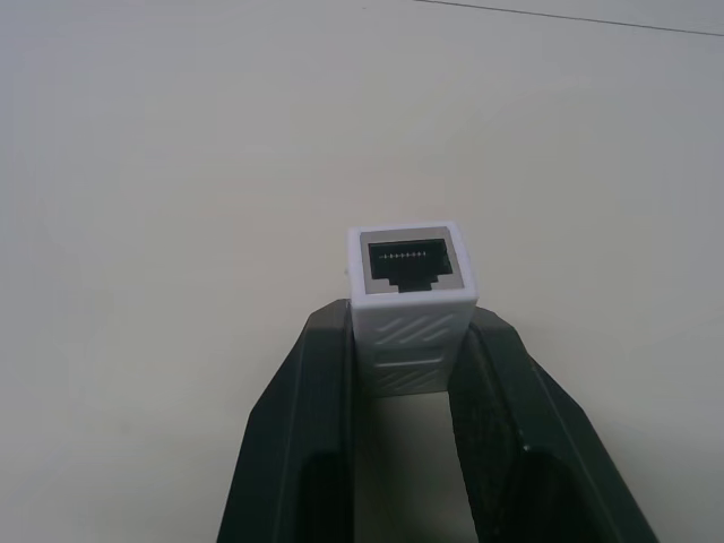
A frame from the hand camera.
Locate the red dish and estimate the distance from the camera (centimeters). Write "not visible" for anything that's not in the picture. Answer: not visible
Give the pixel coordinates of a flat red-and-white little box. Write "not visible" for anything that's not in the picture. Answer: not visible
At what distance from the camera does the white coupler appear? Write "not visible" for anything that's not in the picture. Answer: 7.4 centimeters
